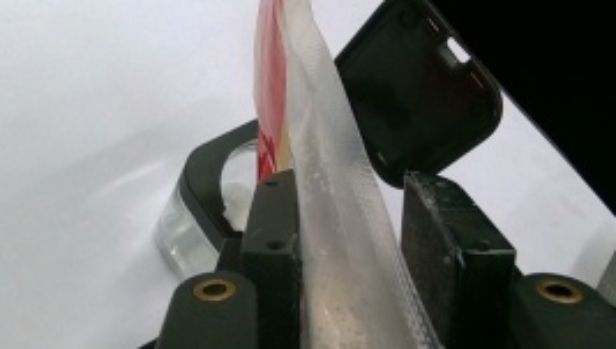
Could you figure out which of pixel [153, 33] and pixel [342, 229] is farther away?
A: pixel [153, 33]
B: pixel [342, 229]
Answer: A
which is nearer, pixel [278, 306] or pixel [423, 190]
A: pixel [278, 306]
B: pixel [423, 190]
Answer: A
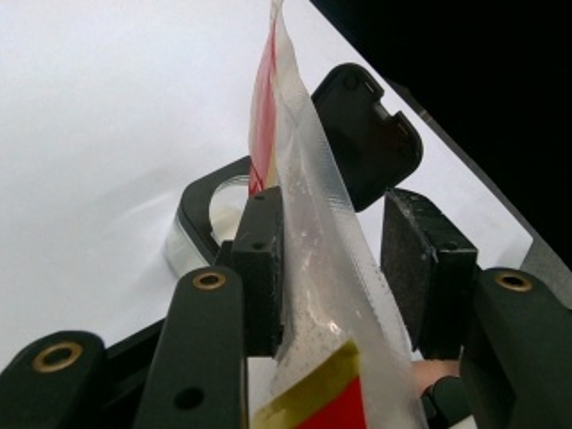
Could you figure out which of pixel [320, 295] and pixel [172, 65] is farther away?
A: pixel [172, 65]
B: pixel [320, 295]
Answer: A
which is nearer, pixel [542, 299] or pixel [0, 263]
A: pixel [542, 299]
B: pixel [0, 263]
Answer: A
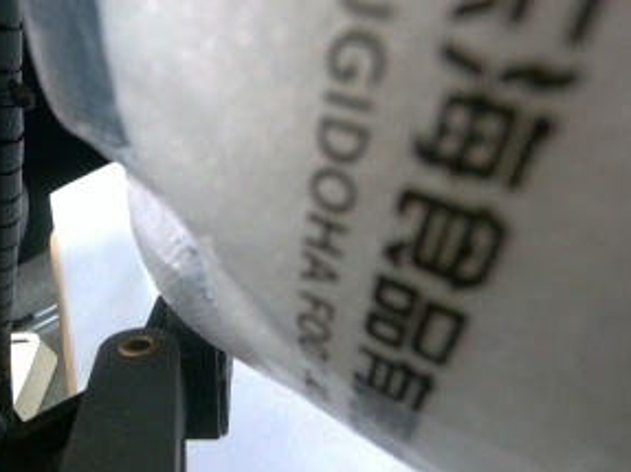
Could you figure out which of pixel [106, 214] and pixel [201, 394] is farther away?
A: pixel [201, 394]
B: pixel [106, 214]
Answer: B
which is nearer, pixel [260, 385] or pixel [126, 446]
A: pixel [126, 446]
B: pixel [260, 385]
Answer: A
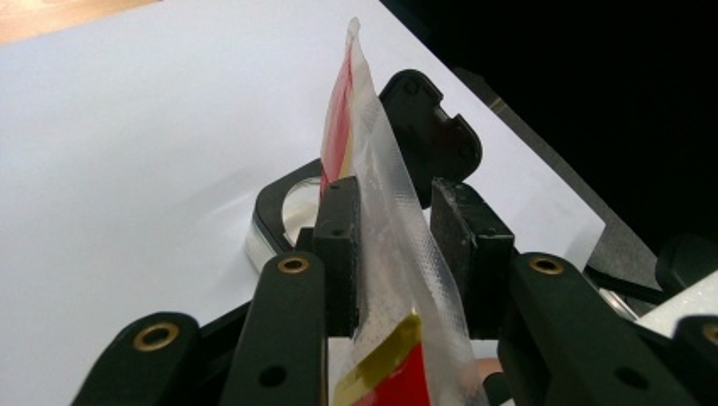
Could you figure out which of the black-framed round lens at pixel [292, 207] and pixel [122, 58] is farther away?
A: pixel [122, 58]
B: the black-framed round lens at pixel [292, 207]
Answer: A
which is nearer, pixel [564, 279] or pixel [34, 293]
A: pixel [34, 293]
B: pixel [564, 279]
Answer: B
